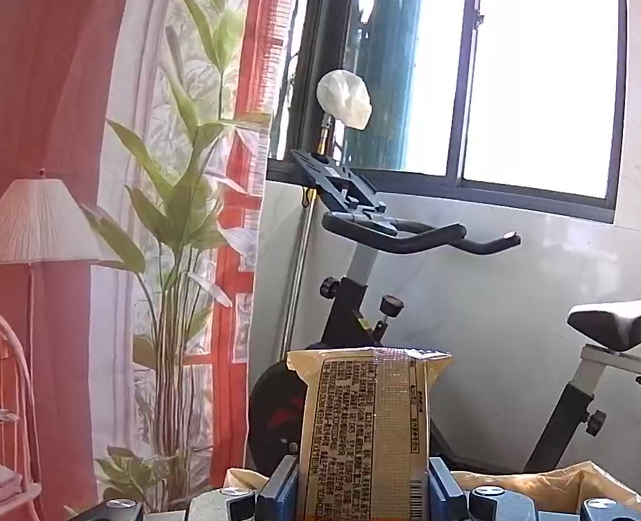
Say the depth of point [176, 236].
Roughly 89.7 cm from the viewpoint.
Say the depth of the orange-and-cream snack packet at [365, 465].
Roughly 11.9 cm from the viewpoint.
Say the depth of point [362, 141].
Roughly 168.3 cm from the viewpoint.
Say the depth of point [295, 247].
Roughly 146.4 cm from the viewpoint.
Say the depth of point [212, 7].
Roughly 79.8 cm from the viewpoint.
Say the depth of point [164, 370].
Roughly 90.6 cm from the viewpoint.
